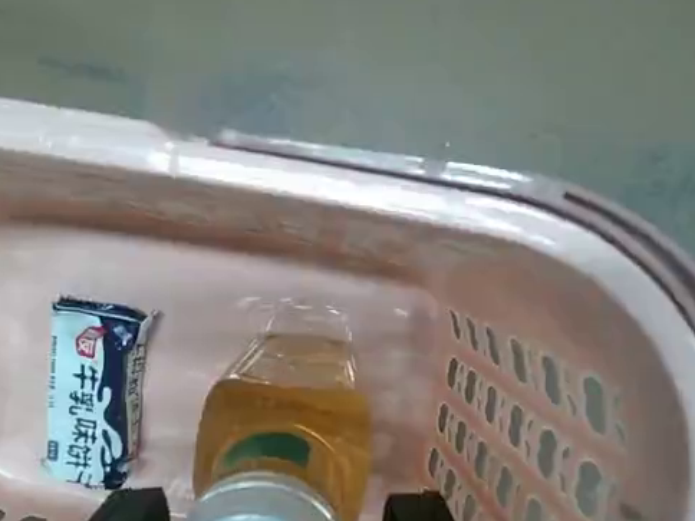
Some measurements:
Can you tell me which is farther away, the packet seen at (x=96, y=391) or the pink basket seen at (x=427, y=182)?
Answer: packet
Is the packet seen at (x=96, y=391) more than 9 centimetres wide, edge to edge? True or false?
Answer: false
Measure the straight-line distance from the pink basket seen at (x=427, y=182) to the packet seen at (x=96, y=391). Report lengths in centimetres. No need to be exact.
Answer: 21
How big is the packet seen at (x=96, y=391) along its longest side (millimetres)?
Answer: 88
